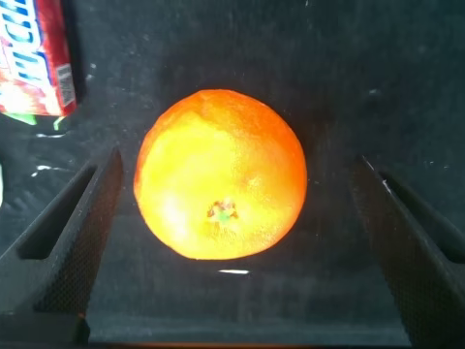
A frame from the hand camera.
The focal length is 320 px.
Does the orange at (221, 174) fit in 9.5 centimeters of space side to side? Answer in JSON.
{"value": true}
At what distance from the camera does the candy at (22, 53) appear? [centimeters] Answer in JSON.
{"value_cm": 12.1}
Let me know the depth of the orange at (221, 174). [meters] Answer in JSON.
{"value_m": 0.112}
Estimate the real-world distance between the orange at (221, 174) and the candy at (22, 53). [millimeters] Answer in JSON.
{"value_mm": 90}
